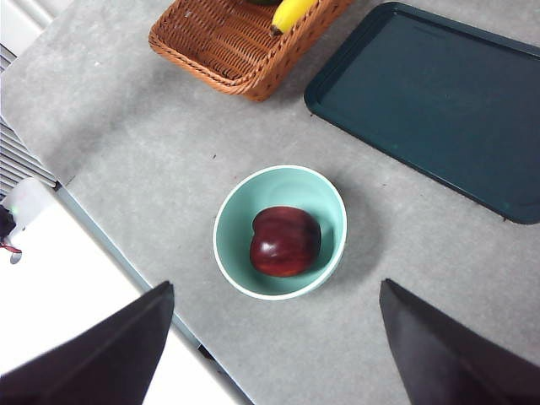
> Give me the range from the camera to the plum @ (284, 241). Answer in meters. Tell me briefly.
From the lens, the plum @ (284, 241) is about 0.321 meters away.
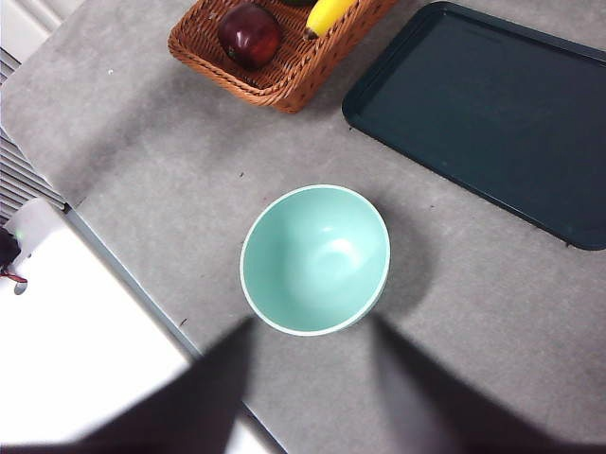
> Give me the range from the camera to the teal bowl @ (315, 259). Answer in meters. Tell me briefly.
From the lens, the teal bowl @ (315, 259) is about 0.381 meters away.
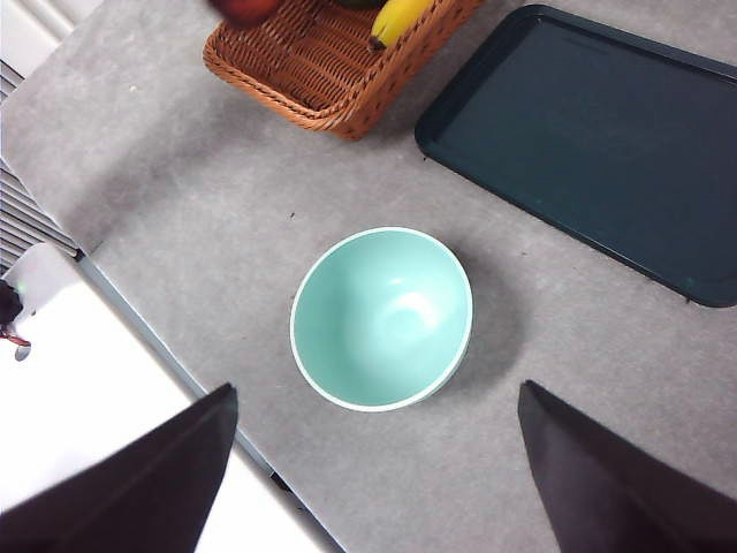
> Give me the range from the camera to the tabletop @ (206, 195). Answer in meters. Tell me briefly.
From the lens, the tabletop @ (206, 195) is about 0.488 meters away.
